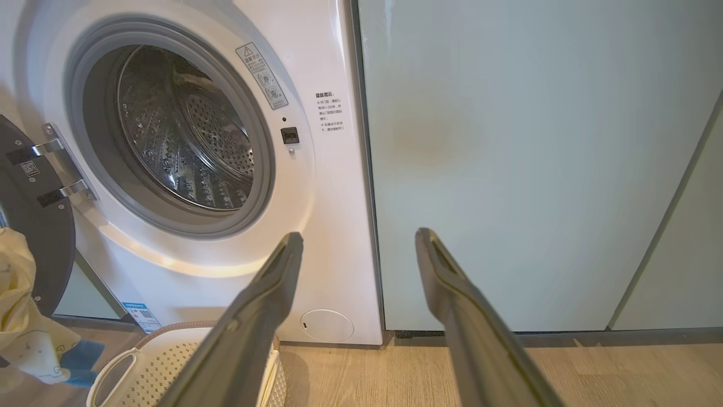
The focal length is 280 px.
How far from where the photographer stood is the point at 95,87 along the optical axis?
15.71 inches

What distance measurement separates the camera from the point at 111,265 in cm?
54.6

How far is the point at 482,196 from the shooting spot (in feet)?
1.270

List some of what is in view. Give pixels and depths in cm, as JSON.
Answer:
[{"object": "round hatch", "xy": [326, 325], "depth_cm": 56.5}]

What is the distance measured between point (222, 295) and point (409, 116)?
49.2 cm

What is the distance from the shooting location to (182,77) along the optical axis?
0.666m

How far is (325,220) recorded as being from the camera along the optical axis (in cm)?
43.2

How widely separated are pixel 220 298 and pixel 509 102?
0.600 m

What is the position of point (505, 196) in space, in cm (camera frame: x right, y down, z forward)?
(19.9, -0.7, 38.4)

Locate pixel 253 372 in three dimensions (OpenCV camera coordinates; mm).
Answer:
(-29, 45, 73)

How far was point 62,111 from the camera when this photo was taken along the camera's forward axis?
1.327 feet

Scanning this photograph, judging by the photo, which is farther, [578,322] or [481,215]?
[578,322]

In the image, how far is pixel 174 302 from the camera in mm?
581

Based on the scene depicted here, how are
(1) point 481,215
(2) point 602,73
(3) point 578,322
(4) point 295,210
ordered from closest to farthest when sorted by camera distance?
(2) point 602,73
(1) point 481,215
(4) point 295,210
(3) point 578,322

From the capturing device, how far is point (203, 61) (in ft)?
1.127

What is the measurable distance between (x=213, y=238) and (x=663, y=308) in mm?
808

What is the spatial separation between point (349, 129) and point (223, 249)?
335 mm

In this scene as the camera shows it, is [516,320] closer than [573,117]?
No
